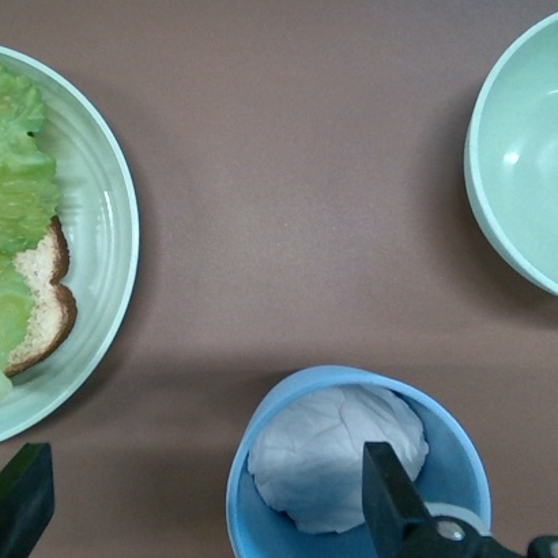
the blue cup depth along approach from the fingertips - 18mm
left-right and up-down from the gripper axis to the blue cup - right by 20mm, then down by 43mm
